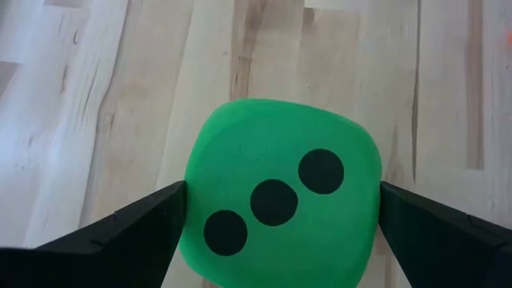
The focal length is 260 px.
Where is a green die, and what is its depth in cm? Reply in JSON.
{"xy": [283, 173], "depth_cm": 10.4}
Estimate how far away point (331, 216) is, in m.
0.10
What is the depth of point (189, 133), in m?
0.17
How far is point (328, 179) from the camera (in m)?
0.10
